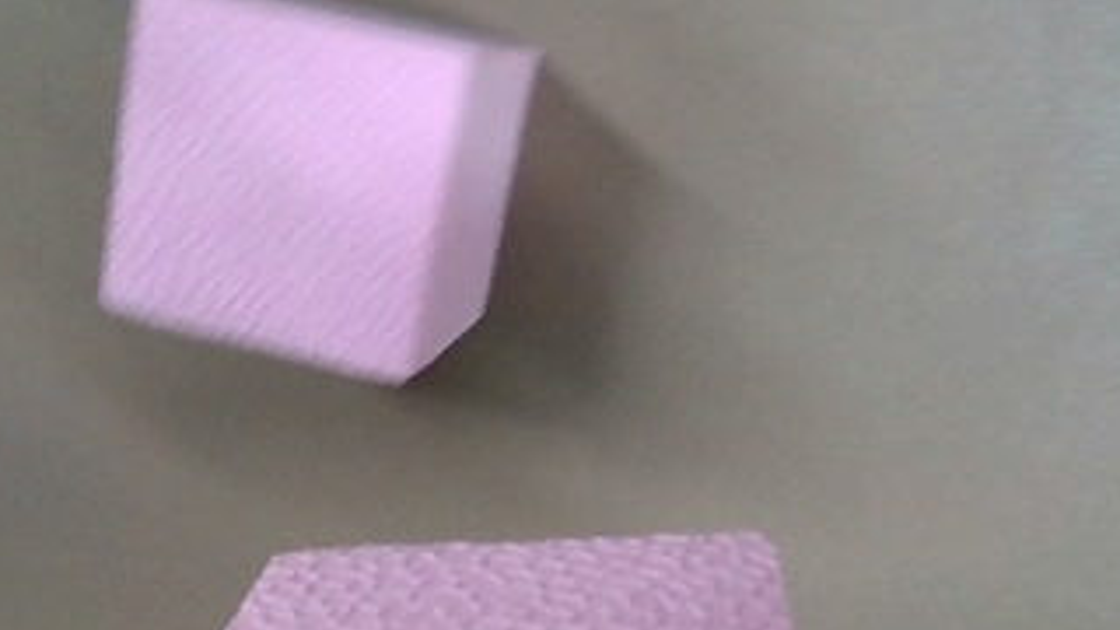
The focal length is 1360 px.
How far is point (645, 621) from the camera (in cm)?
14.6
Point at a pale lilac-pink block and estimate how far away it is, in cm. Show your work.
Location: (316, 155)
Edges: (269, 350), (340, 11)
Apparent span = √((340 − 269)² + (350 − 11)²) = 346 px
Physical span ≈ 6.2 cm
Depth = focal length × physical span ÷ apparent span = 1360 × 6.2 ÷ 346 = 24.4 cm
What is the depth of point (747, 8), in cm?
27.8
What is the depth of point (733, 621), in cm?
14.7
